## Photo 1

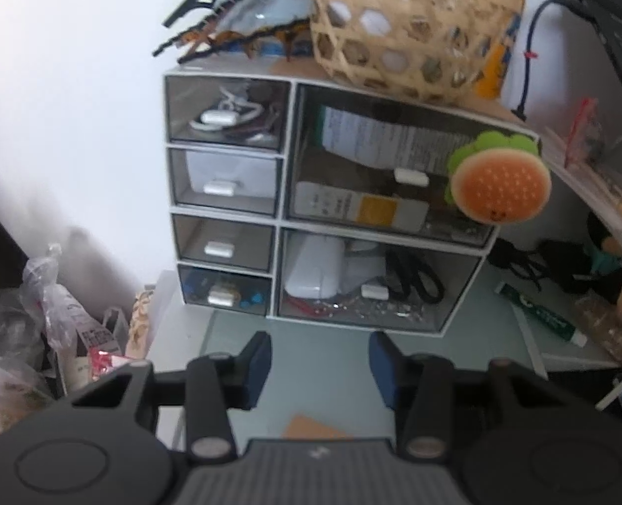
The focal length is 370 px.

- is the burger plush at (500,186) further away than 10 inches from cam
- no
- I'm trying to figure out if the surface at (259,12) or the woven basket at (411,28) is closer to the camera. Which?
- the woven basket at (411,28)
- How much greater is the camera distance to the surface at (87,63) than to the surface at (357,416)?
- 3.0 inches
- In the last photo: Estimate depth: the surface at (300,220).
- 9.1 inches
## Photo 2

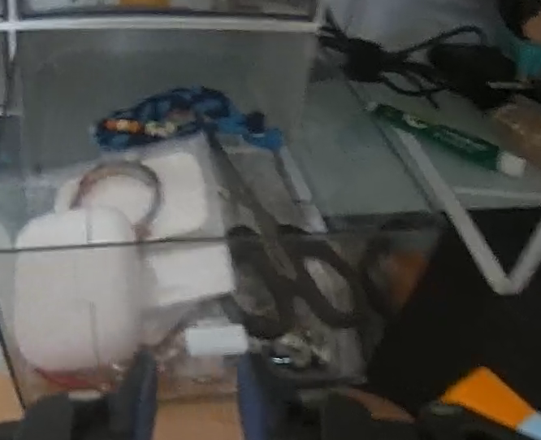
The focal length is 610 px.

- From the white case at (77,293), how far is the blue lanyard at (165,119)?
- 5.4 inches
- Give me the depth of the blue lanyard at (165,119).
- 11.2 inches
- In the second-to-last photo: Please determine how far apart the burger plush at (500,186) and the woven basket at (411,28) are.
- 3.7 inches
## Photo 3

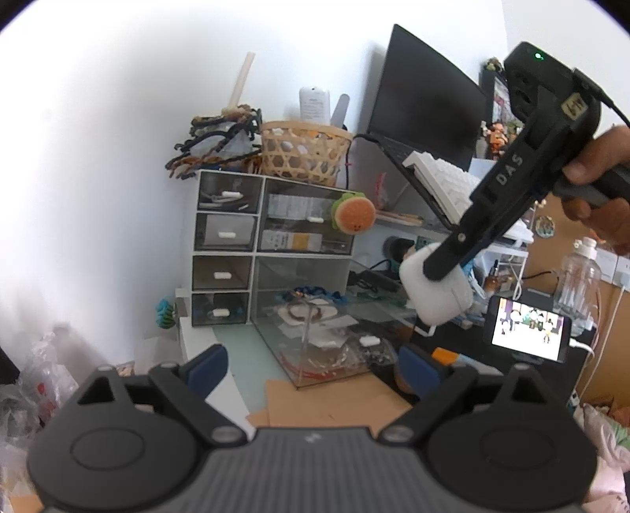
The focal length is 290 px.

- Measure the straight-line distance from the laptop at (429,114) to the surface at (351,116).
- 6.7 inches
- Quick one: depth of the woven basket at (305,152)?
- 12.1 inches
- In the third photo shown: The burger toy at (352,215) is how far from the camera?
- 14.0 inches
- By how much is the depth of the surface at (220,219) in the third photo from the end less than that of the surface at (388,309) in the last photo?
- 10.2 inches
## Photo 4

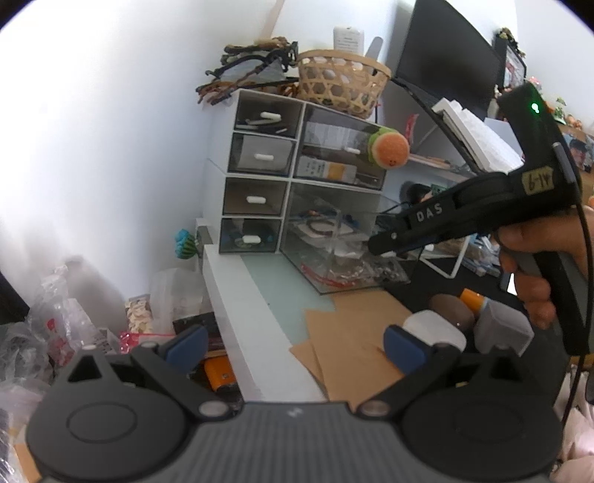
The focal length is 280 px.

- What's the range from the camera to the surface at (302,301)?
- 10.1 inches
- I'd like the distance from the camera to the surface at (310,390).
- 6.3 inches
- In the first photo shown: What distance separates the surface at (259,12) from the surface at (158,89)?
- 7.3 inches
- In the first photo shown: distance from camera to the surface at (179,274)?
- 10.4 inches
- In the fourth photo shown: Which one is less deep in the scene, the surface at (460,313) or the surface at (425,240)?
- the surface at (425,240)
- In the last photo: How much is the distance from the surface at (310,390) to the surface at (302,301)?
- 4.2 inches
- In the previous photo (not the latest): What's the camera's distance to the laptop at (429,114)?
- 19.5 inches
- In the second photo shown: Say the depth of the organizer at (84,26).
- 9.8 inches
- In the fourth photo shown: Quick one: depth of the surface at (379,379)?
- 6.9 inches
